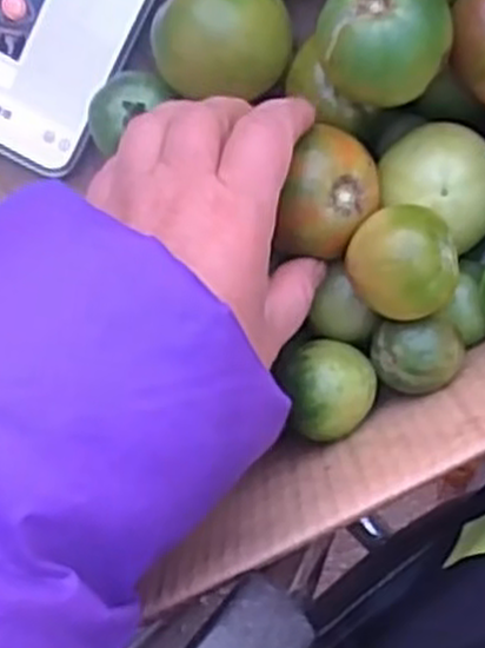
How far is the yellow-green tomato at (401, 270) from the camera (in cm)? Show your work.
Opposite edges: (401, 205), (401, 322)
True size ≈ 4.6 cm
Size in pixels = 322 − 205 = 117 px
Focal length ≈ 910 px
Distance = focal length × true size / size in pixels = 910 × 4.6 / 117 = 35.8 cm
